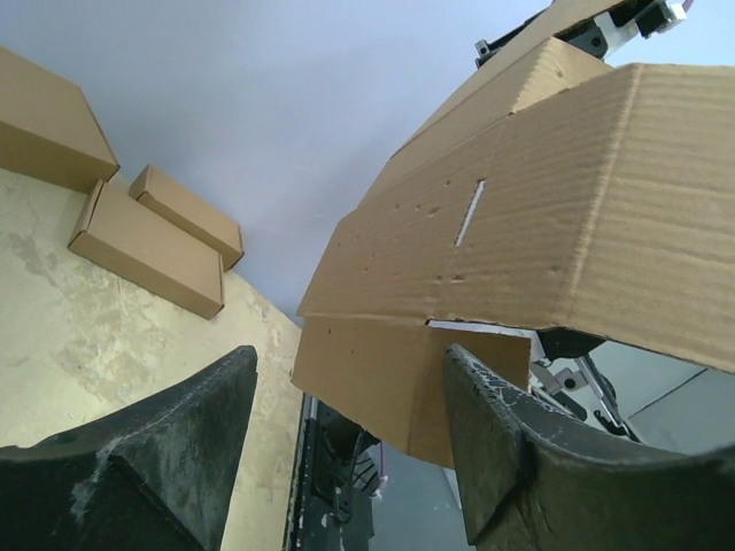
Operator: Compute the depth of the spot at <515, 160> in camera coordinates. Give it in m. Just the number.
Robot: 0.173
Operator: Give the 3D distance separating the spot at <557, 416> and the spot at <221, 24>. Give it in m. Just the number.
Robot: 0.791
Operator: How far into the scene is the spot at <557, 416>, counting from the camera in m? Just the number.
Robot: 0.087
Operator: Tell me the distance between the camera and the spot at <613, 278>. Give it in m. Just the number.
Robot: 0.110
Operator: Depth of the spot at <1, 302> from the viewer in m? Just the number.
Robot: 0.408
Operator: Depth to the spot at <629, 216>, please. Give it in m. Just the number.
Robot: 0.115
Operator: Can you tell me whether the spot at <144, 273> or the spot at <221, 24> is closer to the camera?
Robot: spot at <144, 273>
